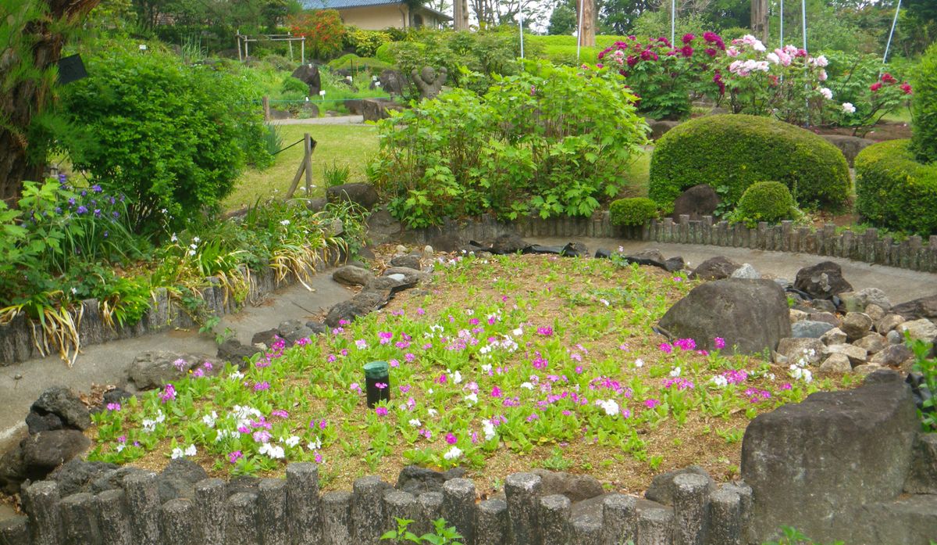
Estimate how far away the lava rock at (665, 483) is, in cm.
375.4
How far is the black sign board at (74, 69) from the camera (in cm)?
648.0
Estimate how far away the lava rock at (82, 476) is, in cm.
429.7
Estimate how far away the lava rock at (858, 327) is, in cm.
628.9
